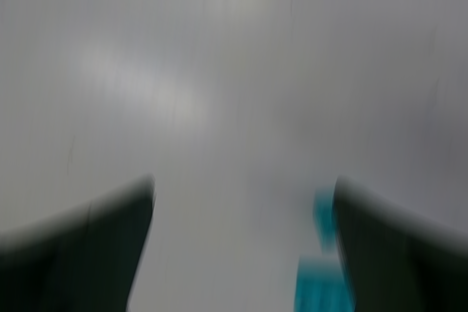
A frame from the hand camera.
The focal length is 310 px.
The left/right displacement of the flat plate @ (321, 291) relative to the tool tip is 6 centimeters to the right.
